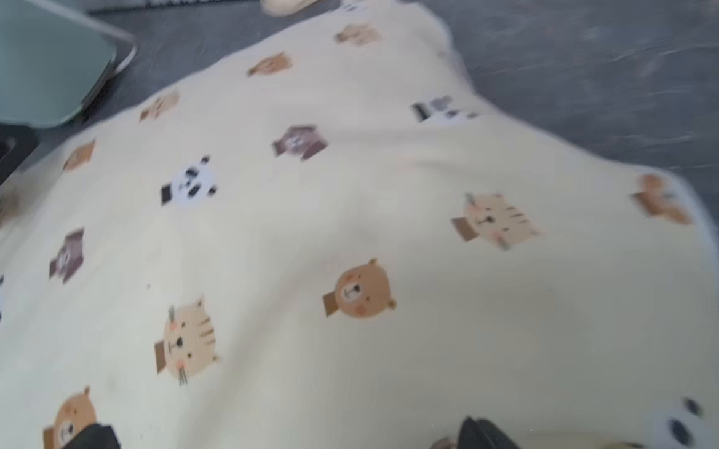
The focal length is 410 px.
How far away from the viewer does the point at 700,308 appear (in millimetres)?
206

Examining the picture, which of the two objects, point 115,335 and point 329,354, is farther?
point 115,335

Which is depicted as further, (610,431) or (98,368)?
(98,368)

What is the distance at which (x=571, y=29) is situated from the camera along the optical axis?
377 millimetres

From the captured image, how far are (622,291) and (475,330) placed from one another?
0.068 metres

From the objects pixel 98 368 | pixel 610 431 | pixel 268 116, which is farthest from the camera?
pixel 268 116

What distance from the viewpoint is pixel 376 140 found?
244 mm

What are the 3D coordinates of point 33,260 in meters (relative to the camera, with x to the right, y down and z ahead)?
(-0.227, 0.024, 0.254)

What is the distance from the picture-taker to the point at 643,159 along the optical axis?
0.314m

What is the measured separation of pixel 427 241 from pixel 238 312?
96 mm

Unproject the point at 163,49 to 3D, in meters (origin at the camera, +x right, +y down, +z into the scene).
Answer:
(-0.265, -0.220, 0.511)

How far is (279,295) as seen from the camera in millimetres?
196

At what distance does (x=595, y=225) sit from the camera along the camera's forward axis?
8.69 inches

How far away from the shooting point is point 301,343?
184 mm

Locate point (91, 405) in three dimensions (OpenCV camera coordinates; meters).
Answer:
(-0.138, 0.087, 0.195)

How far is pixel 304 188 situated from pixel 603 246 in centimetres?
14.4

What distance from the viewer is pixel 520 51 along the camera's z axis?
0.378 m

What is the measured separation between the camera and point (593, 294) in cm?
20.1

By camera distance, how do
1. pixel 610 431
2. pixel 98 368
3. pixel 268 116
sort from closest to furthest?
pixel 610 431
pixel 98 368
pixel 268 116

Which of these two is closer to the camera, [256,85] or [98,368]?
[98,368]

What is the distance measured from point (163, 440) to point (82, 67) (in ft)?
1.467

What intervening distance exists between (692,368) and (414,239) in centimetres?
11.5

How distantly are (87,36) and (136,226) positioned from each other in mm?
346
